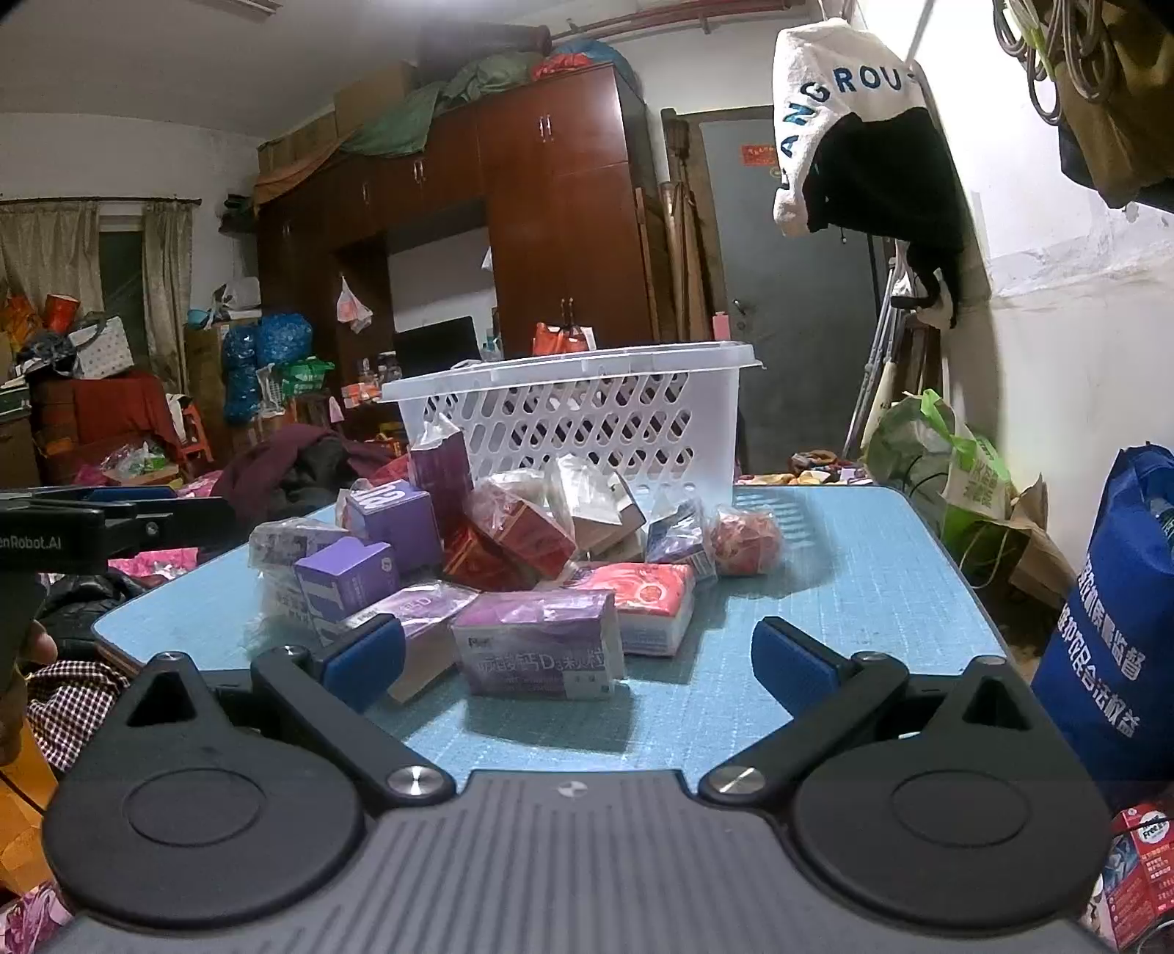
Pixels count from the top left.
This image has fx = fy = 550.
> If the robot must push one through a tight opening, which is the safer choice, the blue bag at (283, 336) or the purple medicine box at (552, 643)?
the purple medicine box
> If this photo were placed immediately to the left of another photo, would the blue bag at (283, 336) be closer to the join than to this photo's outer edge?
no
